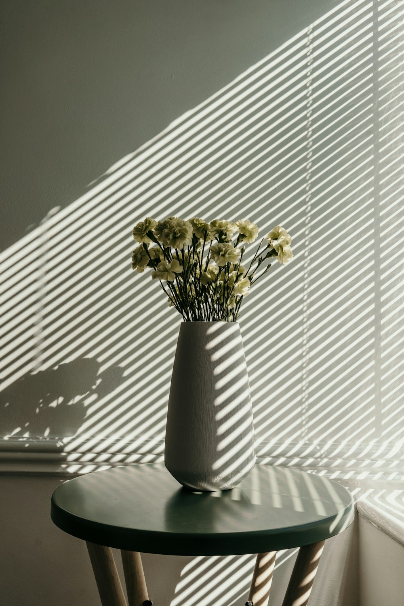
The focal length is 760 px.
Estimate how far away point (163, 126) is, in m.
1.438
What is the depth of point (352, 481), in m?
1.420
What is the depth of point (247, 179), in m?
1.443
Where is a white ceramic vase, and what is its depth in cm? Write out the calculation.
Pixel: (209, 409)
Edges: (209, 490), (210, 322)
Size in the image = √((210 - 209)² + (490 - 322)²) = 168 px
Real size ≈ 24.7 cm
Depth = focal length × real size / size in the image = 760 × 24.7 / 168 = 111.7 cm
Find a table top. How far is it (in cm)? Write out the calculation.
Pixel: (201, 514)
Edges: (51, 510), (351, 512)
Size in the image = √((351 - 51)² + (512 - 510)²) = 300 px
Real size ≈ 40.6 cm
Depth = focal length × real size / size in the image = 760 × 40.6 / 300 = 102.9 cm
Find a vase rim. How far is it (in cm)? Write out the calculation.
Pixel: (208, 322)
Edges: (181, 322), (238, 322)
Size in the image = 238 - 181 = 57 px
Real size ≈ 8.5 cm
Depth = focal length × real size / size in the image = 760 × 8.5 / 57 = 113.3 cm
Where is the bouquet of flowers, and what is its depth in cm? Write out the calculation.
Pixel: (206, 263)
Edges: (132, 259), (287, 261)
Size in the image = √((287 - 132)² + (261 - 259)²) = 155 px
Real size ≈ 23.7 cm
Depth = focal length × real size / size in the image = 760 × 23.7 / 155 = 116.2 cm
